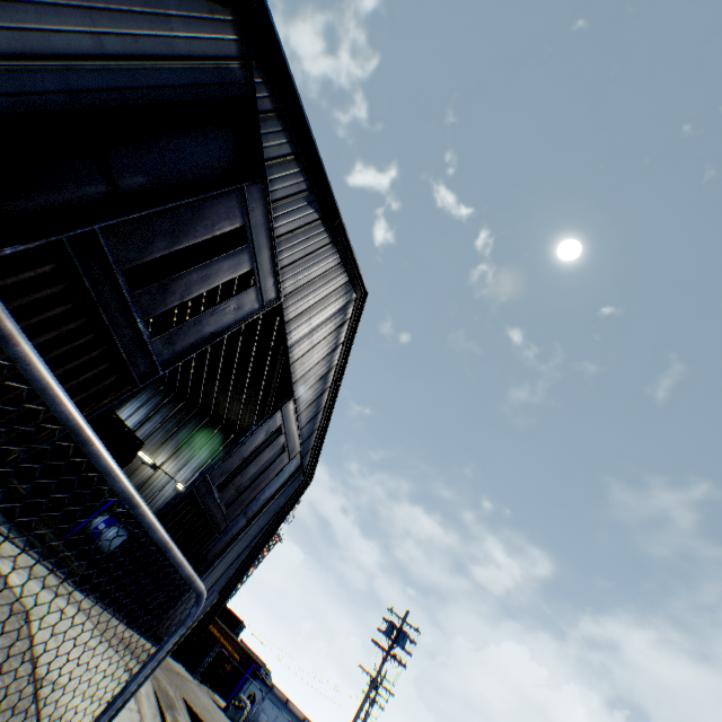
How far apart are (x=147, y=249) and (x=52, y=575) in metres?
9.49

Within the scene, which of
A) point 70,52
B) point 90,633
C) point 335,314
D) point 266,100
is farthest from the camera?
point 335,314

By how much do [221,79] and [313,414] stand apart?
1592 centimetres

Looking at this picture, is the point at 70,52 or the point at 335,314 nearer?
the point at 70,52

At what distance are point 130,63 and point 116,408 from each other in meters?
28.2

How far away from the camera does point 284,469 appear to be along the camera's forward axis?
21.0 meters

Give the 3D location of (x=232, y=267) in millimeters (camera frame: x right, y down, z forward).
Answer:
(-4281, -3112, 12070)

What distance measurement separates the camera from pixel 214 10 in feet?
28.9

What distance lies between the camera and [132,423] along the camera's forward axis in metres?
28.4

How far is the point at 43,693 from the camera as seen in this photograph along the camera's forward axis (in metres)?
5.67

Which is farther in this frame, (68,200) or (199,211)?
(199,211)

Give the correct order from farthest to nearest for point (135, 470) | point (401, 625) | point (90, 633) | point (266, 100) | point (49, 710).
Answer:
point (135, 470)
point (401, 625)
point (266, 100)
point (90, 633)
point (49, 710)

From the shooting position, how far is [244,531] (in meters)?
19.9

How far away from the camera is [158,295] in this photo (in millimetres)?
10234

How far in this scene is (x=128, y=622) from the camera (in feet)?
47.2

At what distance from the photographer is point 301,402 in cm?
1970

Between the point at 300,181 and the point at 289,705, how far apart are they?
33.0 meters

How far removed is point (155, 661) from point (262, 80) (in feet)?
43.1

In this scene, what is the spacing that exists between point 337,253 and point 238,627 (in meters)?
55.1

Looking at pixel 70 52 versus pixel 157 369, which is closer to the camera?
pixel 70 52

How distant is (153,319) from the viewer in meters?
29.3

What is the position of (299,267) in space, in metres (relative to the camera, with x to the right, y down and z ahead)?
(-2.59, -3.92, 15.20)

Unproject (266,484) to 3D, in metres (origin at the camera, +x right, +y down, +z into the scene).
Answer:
(-5.12, 6.71, 19.61)
